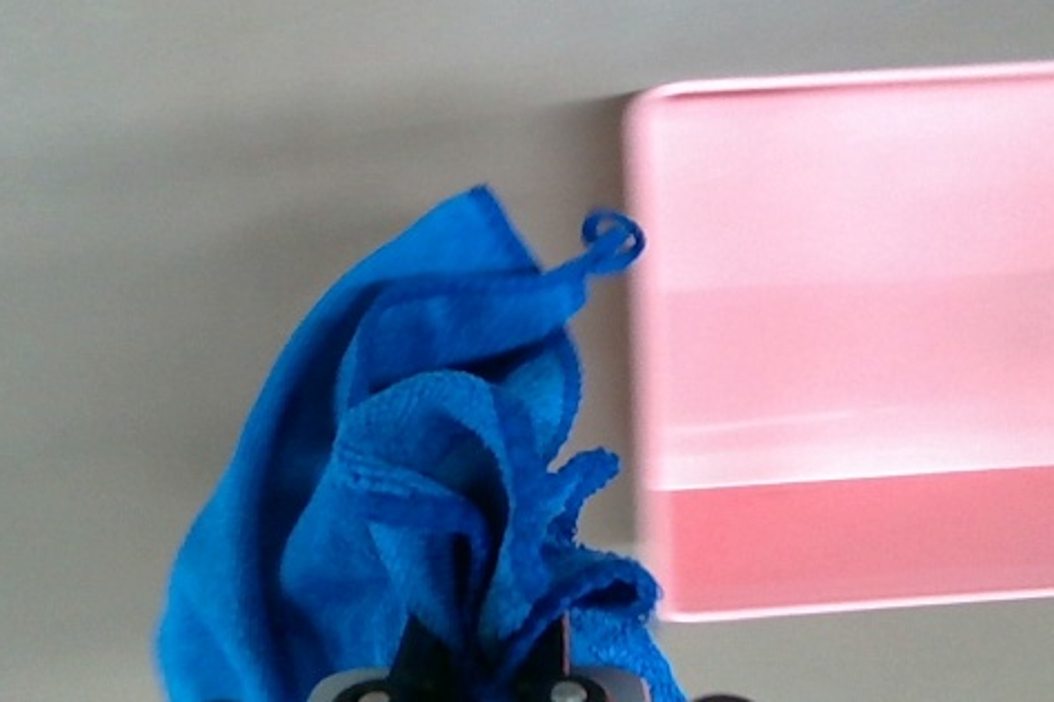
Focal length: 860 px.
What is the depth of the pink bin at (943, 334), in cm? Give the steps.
True size ~ 24.4 cm
Opposite edges: (931, 72), (963, 600)
Size in the image = sqrt((963 - 931)**2 + (600 - 72)**2) = 529 px
Distance from the camera = focal length * true size / size in the image = 860 * 24.4 / 529 = 39.7 cm
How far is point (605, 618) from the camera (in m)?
0.153
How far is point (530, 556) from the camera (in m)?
0.138
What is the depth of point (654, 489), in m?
0.462
